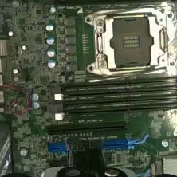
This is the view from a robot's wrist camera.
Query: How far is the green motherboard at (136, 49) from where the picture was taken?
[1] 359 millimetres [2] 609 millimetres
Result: 1
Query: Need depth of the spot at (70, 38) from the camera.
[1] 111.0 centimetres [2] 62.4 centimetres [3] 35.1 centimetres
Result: 3
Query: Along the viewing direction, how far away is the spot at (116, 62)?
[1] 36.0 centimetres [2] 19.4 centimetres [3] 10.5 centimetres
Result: 1
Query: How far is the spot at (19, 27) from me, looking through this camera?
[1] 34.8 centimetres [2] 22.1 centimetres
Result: 1
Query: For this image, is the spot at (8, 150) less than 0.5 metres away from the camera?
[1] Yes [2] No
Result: 1
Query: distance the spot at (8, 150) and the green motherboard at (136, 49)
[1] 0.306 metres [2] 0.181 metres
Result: 2
